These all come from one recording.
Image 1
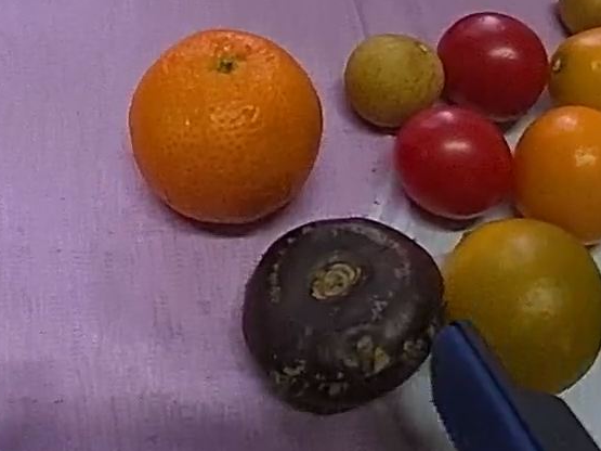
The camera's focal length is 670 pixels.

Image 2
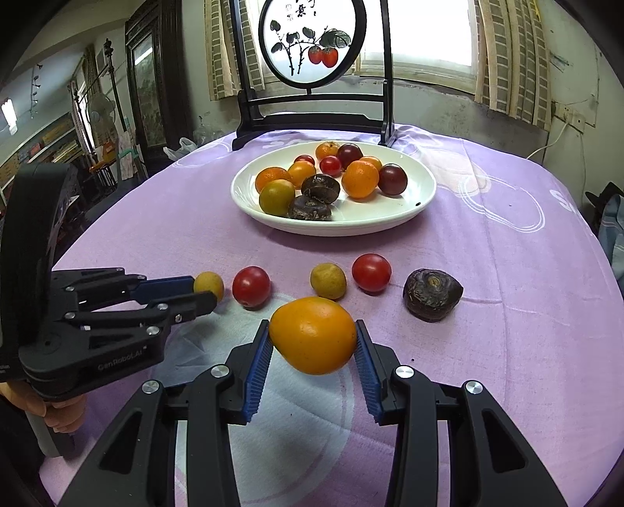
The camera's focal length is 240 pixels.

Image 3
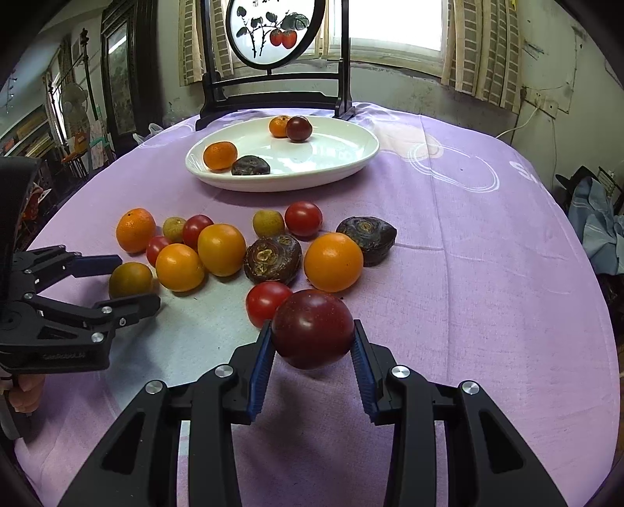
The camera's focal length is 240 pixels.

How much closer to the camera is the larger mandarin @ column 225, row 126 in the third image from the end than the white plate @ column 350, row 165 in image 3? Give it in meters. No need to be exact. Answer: 0.08 metres.
